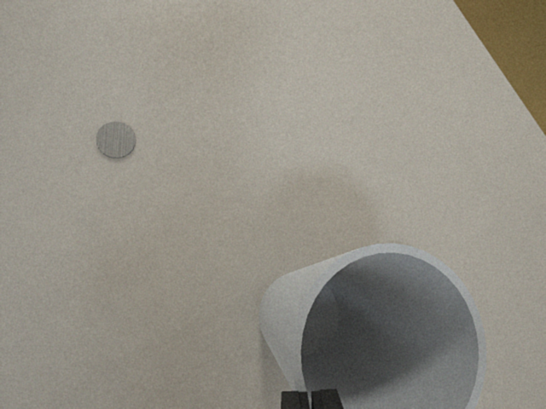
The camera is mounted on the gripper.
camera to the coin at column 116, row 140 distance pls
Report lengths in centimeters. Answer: 21.1 centimeters.
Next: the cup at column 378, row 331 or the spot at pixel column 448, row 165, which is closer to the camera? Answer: The cup at column 378, row 331.
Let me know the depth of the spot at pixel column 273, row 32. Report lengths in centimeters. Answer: 24.3 centimeters.
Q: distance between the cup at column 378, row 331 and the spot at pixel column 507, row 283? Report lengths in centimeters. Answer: 12.0 centimeters.
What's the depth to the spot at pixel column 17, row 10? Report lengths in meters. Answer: 0.211 meters.
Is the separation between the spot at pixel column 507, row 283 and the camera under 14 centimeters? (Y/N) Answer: N.
